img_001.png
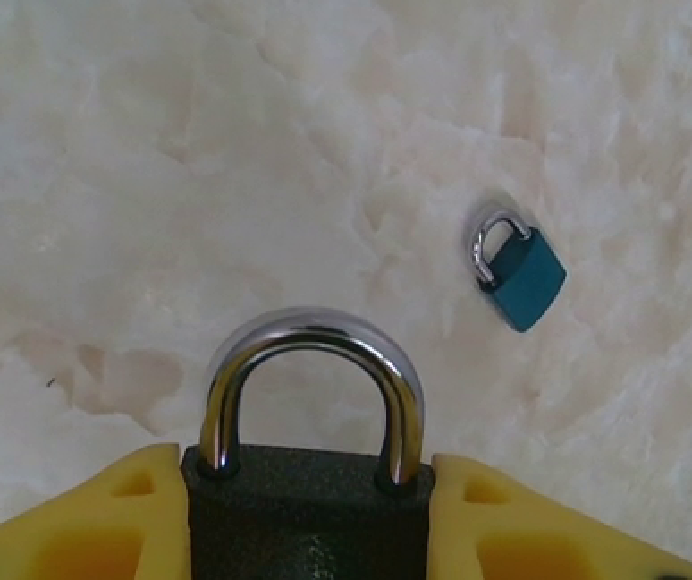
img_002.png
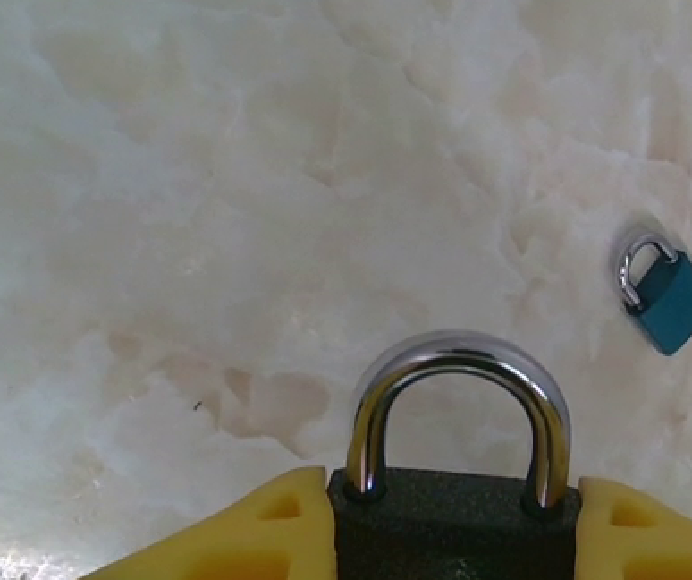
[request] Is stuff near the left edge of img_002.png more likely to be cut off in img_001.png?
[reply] Yes.
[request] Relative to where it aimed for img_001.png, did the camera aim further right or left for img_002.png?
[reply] Left.
